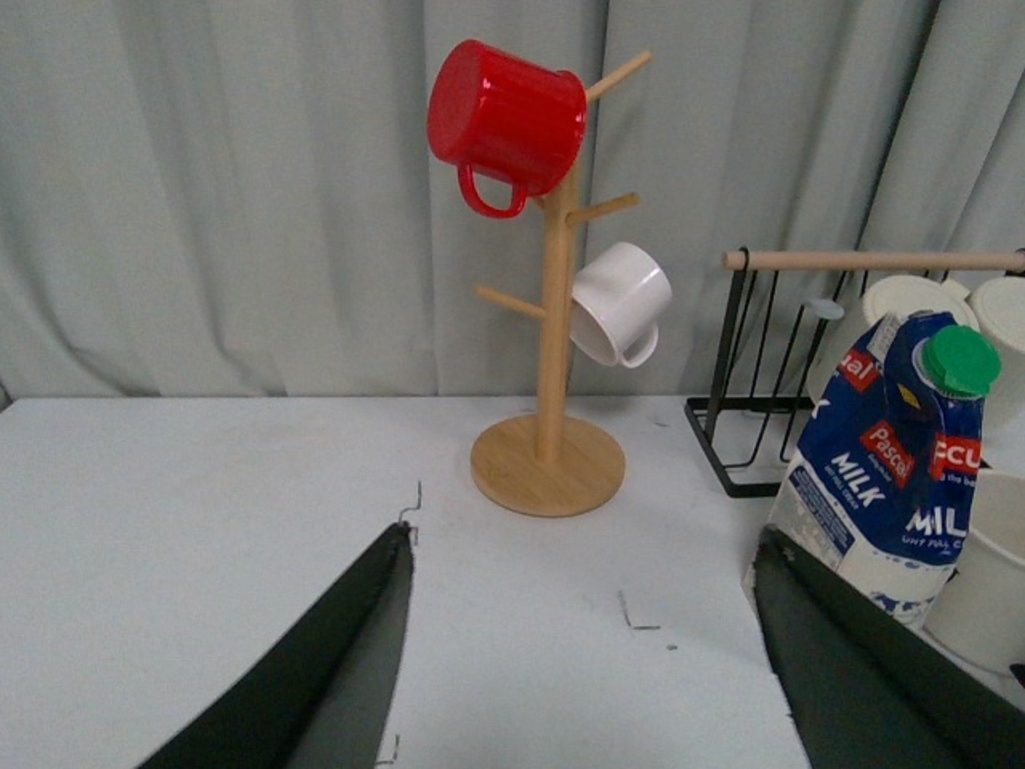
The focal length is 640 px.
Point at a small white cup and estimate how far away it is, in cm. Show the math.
Position in the image: (620, 292)
Opposite edges: (599, 363), (635, 247)
Size in pixels = sqrt((635 - 599)^2 + (363 - 247)^2) = 121 px
Actual size: about 9.0 cm
Depth = focal length * actual size / size in pixels = 640 * 9.0 / 121 = 47.6 cm
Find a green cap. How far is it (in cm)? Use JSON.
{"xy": [958, 356], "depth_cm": 27.2}
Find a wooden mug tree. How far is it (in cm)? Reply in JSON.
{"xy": [546, 463], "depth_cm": 51.2}
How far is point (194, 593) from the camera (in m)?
0.411
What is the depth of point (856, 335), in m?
0.433
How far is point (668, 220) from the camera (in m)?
0.504
